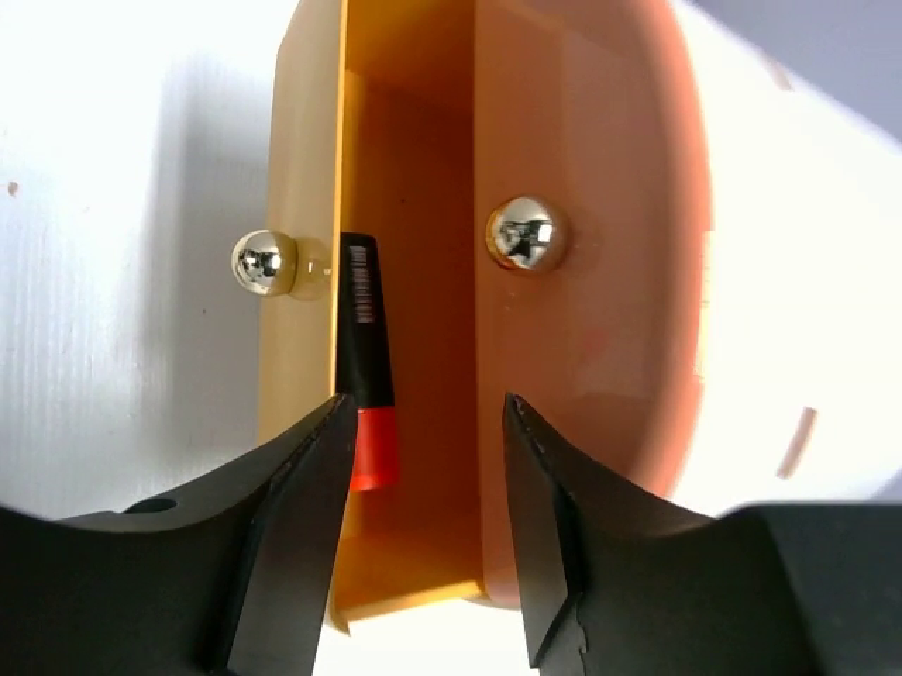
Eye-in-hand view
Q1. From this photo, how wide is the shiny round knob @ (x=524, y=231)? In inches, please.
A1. Looks like 0.9 inches.

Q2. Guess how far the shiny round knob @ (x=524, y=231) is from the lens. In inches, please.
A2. Approximately 5.8 inches.

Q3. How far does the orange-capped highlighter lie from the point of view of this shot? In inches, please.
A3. The orange-capped highlighter sits about 8.8 inches away.

